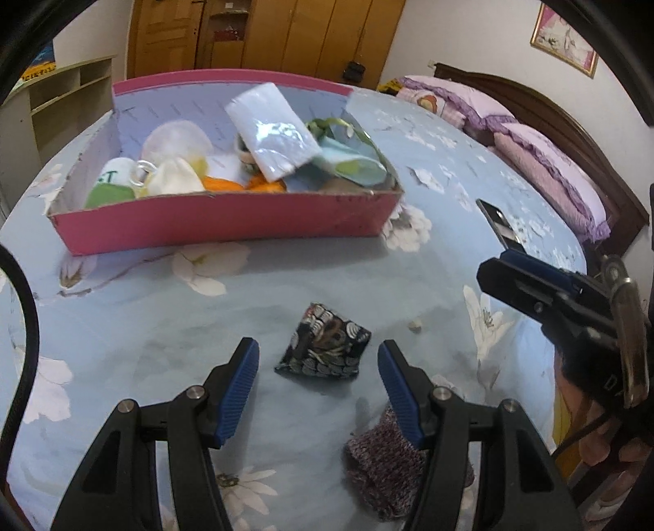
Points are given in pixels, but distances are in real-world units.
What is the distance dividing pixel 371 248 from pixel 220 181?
0.138 meters

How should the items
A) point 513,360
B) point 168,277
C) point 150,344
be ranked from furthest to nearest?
point 513,360 → point 168,277 → point 150,344

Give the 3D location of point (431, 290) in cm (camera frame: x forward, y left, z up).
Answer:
(20.3, -10.1, -0.9)

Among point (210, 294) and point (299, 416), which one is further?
point (210, 294)

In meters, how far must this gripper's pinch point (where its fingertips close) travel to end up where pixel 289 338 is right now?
0.025

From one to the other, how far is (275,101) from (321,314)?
0.163 meters

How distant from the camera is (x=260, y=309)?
15.5 centimetres

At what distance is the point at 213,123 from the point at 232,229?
0.170m

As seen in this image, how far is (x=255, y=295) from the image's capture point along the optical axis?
0.526ft

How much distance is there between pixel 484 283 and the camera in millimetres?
107

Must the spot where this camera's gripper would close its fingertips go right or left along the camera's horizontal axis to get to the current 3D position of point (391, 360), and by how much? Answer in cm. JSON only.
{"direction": "right", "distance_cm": 3.2}

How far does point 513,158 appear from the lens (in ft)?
2.473

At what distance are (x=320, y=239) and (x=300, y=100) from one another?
6.90 inches

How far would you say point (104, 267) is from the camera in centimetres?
13.5

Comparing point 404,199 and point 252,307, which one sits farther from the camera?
point 404,199

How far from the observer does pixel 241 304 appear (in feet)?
0.504

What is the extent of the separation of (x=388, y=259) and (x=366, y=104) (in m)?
0.786

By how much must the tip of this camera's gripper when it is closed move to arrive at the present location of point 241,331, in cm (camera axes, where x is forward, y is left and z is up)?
(1.4, 4.5, 0.4)

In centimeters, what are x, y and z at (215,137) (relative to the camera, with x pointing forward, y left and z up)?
(24.7, 12.0, 17.0)

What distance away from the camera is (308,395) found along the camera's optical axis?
13.2 centimetres

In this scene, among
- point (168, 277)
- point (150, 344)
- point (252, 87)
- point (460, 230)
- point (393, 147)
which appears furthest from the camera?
point (393, 147)

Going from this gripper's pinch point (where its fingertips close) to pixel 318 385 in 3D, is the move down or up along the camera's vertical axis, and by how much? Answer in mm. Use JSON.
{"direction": "down", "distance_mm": 27}

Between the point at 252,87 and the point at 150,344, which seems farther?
the point at 252,87

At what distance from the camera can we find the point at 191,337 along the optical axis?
0.132 meters

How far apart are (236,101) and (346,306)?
0.584ft

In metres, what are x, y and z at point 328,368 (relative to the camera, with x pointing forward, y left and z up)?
(0.128, -0.006, -0.048)

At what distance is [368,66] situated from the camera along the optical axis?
2.095 m
